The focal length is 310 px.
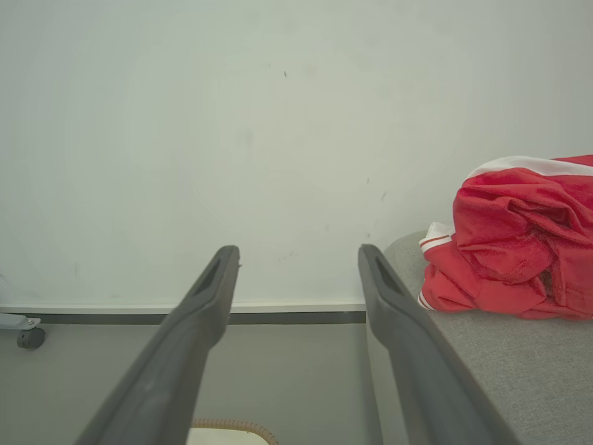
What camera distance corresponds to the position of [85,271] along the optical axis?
801mm

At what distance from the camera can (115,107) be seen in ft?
2.062

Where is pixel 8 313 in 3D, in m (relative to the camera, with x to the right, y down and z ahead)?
(-0.862, 0.269, 0.871)

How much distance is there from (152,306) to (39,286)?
33.8cm

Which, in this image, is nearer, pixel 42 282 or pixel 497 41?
pixel 497 41

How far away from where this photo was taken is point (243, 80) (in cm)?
58.0

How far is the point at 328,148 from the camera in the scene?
0.607 m

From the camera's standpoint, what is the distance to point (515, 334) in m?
0.266

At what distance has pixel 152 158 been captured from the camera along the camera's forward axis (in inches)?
26.01

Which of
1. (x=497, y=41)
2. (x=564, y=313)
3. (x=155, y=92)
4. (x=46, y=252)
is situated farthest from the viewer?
(x=46, y=252)

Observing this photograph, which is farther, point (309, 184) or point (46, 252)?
point (46, 252)

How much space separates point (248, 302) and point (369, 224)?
1.229 ft

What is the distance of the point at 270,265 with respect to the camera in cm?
72.7

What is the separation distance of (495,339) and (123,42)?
74.7 centimetres

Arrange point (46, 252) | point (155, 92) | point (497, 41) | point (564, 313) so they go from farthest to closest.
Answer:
1. point (46, 252)
2. point (155, 92)
3. point (497, 41)
4. point (564, 313)

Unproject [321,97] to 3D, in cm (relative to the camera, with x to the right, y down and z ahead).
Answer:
(4.7, -23.1, 57.5)

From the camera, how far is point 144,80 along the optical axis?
60.1 centimetres

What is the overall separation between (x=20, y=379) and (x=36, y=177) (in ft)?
1.651

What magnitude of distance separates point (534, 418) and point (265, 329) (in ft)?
2.152

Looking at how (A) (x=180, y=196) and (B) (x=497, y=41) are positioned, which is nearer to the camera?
(B) (x=497, y=41)

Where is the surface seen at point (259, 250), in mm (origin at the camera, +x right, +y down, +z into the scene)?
(-88, 68, 716)

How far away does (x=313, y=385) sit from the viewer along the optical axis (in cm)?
62.2

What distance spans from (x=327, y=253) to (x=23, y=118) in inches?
28.64
